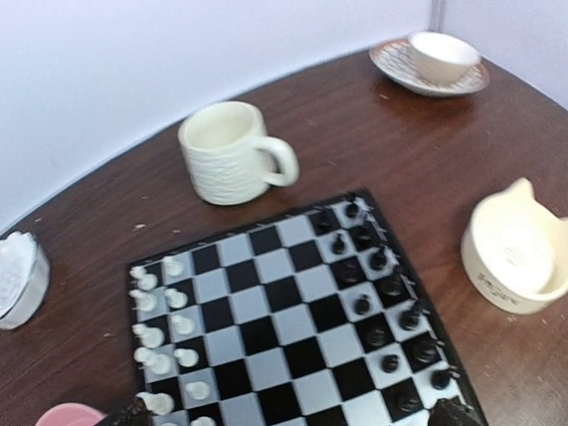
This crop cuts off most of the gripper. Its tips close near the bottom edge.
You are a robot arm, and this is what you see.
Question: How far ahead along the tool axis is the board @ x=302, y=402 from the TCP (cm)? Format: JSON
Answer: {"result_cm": 11.4}

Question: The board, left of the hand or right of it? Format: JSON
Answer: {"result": "right"}

